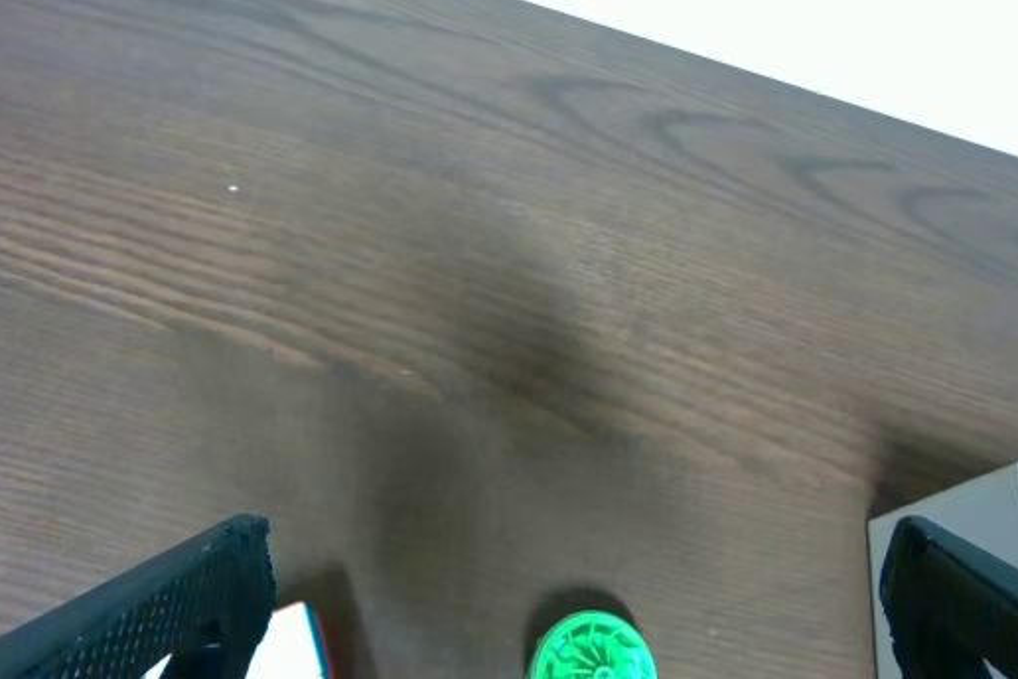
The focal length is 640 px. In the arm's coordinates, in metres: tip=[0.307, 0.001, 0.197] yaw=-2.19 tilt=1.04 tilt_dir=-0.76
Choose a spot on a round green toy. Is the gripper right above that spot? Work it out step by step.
Round green toy: at (592, 648)
Where the gripper would land: (446, 665)
Offset right in the image ≈ 0.056 m
Offset up in the image ≈ 0.006 m
Image right, in the arm's axes = (cos(yaw), sin(yaw)) = (cos(-2.19), sin(-2.19)) = (-0.580, -0.814)
Image up, in the arm's axes = (-sin(yaw), cos(yaw)) = (0.814, -0.580)
Move = offset right * image right + offset up * image up = 0.056 * (-0.580, -0.814) + 0.006 * (0.814, -0.580) = (-0.028, -0.049) m
New position = tip + move = (0.307, 0.001) + (-0.028, -0.049) = (0.279, -0.048) m
Length of the move = sqrt((-0.028)^2 + (-0.049)^2) = 0.056 m
Lined up (within 0.02 m)? 0.056 >= 0.02, so no
